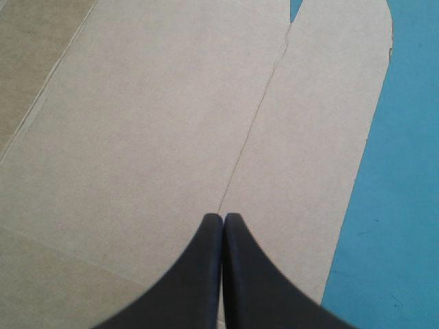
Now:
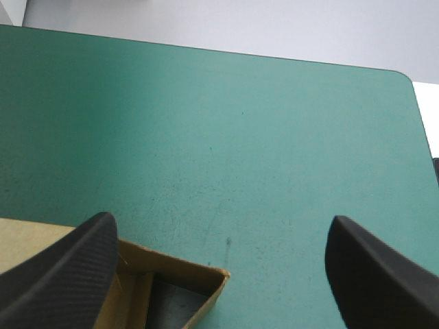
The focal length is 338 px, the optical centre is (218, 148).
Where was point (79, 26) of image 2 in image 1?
out of view
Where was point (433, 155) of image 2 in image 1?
out of view
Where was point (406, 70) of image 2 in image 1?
out of view
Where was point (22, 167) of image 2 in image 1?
out of view
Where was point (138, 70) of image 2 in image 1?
out of view
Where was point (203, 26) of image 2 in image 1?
out of view
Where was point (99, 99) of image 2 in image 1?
out of view
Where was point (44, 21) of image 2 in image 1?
out of view
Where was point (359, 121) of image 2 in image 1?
out of view
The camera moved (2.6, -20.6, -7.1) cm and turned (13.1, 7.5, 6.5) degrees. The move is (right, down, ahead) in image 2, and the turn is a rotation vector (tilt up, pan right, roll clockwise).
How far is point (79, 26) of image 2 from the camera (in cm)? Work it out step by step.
Match in image 1: out of view, so can't triangulate
Depth ≈ 66.9 cm
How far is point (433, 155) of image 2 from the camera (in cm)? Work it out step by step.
Match in image 1: out of view, so can't triangulate
Depth ≈ 55.4 cm
